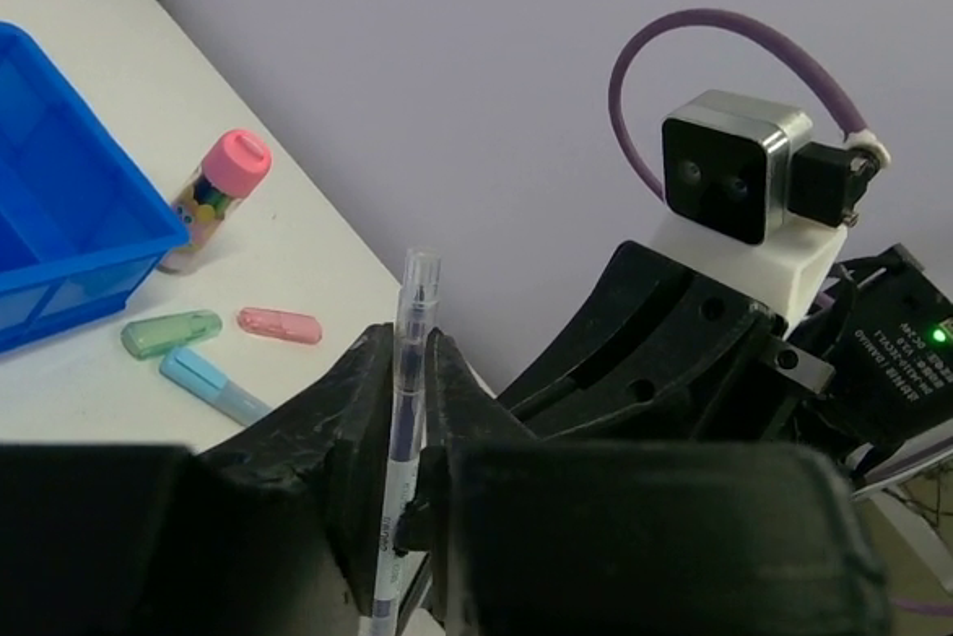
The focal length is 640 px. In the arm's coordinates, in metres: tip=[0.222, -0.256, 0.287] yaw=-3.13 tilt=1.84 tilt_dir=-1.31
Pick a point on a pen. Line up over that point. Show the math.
Pen: pixel (417, 308)
Spot straight below the gripper: (406, 347)
Error right in the image ≈ -0.006 m
Error up in the image ≈ -0.001 m
Image right, in the arm's axes = (cos(yaw), sin(yaw)) = (cos(-3.13), sin(-3.13)) = (-1.000, -0.012)
Image up, in the arm's axes = (-sin(yaw), cos(yaw)) = (0.012, -1.000)
Move = error right · image right + error up · image up = -0.006 · (-1.000, -0.012) + (-0.001) · (0.012, -1.000) = (0.006, 0.001) m
Goal = tip + move = (0.222, -0.256) + (0.006, 0.001) = (0.228, -0.255) m
Length of the move = √(0.006² + 0.001²) = 0.006 m
Lined up already (within 0.02 m)? 0.006 < 0.02, so yes
